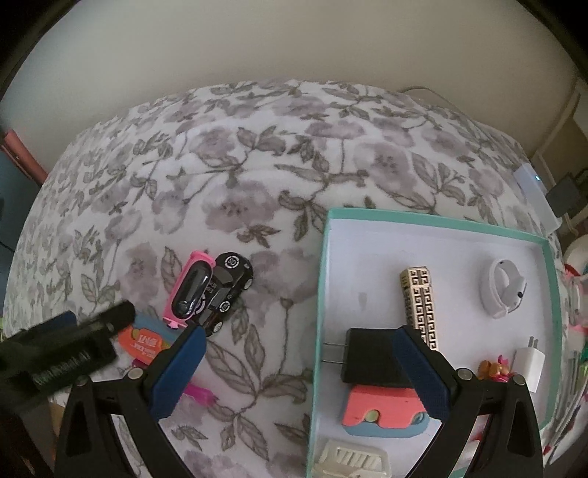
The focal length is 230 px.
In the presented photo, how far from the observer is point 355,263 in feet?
0.60

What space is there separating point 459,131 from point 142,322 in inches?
18.89

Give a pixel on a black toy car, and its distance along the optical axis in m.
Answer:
(228, 290), 0.165 m

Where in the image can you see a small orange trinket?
(494, 368)

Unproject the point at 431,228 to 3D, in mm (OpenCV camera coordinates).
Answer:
(120, -27, 176)

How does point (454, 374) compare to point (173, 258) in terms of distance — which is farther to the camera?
point (173, 258)

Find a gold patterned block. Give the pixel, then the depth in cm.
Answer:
(420, 301), 15.2 cm

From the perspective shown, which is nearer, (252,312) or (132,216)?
(252,312)

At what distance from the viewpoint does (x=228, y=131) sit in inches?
10.10

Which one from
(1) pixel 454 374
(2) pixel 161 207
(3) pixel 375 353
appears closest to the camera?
(1) pixel 454 374

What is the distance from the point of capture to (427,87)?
0.895 feet

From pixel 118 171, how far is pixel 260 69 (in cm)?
30.9

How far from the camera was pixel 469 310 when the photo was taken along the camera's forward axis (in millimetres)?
159

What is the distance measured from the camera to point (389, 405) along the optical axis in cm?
12.2

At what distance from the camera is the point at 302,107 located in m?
0.27

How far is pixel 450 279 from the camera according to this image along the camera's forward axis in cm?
17.0

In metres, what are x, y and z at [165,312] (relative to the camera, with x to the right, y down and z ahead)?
(-0.096, 0.039, 0.142)

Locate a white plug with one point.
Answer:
(530, 366)

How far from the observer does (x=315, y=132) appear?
9.62 inches

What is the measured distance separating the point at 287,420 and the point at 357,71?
492 mm

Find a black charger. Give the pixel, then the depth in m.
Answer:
(371, 359), 0.130 m

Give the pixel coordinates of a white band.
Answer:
[503,288]

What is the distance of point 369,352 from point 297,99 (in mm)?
334
